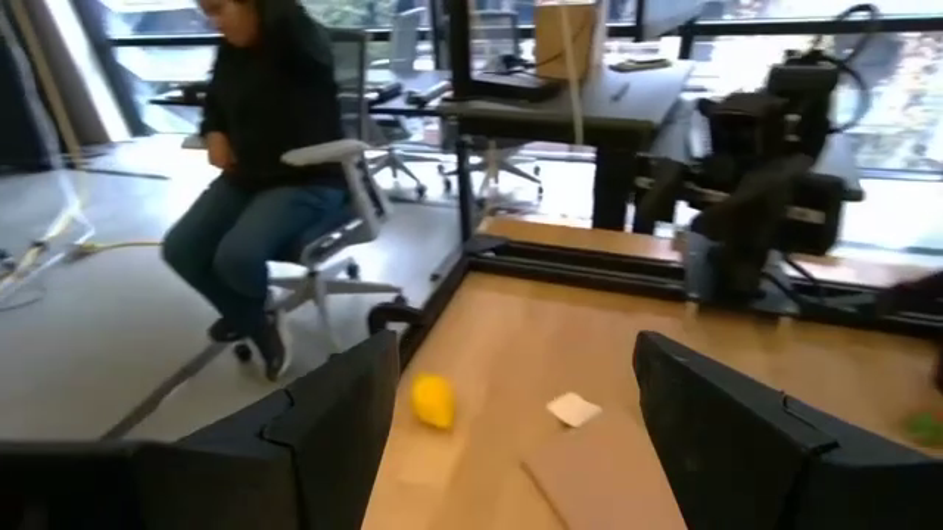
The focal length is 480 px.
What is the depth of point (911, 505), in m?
0.045
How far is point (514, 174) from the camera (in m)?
2.984
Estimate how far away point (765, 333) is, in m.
0.564
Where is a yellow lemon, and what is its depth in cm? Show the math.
Position in the image: (433, 396)
Edges: (433, 376), (433, 426)
Apparent size = 426 - 376 = 50 px
Real size ~ 4.9 cm
Distance = focal length * real size / apparent size = 480 * 4.9 / 50 = 47.0 cm
